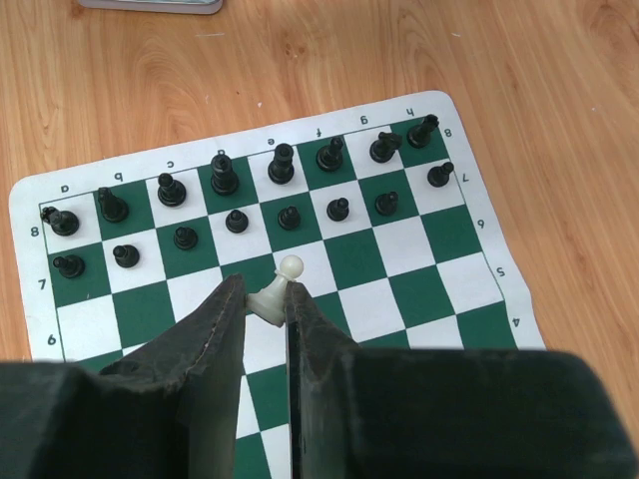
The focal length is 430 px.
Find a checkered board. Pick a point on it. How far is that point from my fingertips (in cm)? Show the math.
Where the fingertips would meet: at (265, 289), depth ≈ 14.9 cm
Checkered board: at (411, 278), depth ≈ 30.2 cm
Ahead = object depth − fingertip depth = 30.2 − 14.9 = 15.3 cm
Right of the fingertips ≈ 9.7 cm
Down from the fingertips ≈ 1.2 cm
Distance = √(ahead² + right² + down²) = √(15.3² + 9.7² + 1.2²) = 18.2 cm
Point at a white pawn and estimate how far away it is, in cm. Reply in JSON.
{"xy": [264, 301], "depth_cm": 14.1}
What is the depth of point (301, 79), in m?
0.331
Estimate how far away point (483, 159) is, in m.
0.327
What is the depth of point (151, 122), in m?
0.316
